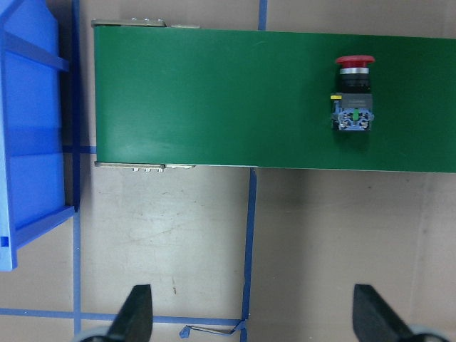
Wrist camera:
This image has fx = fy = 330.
(1) How far is the red-capped button located at (358, 60) from where the picture was taken (cm)?
Solution: 34.9 centimeters
(2) To line the hand up with the red-capped button located at (358, 60), how far left or right, and how far up or down (cm)?
Solution: right by 12.2 centimeters, up by 15.3 centimeters
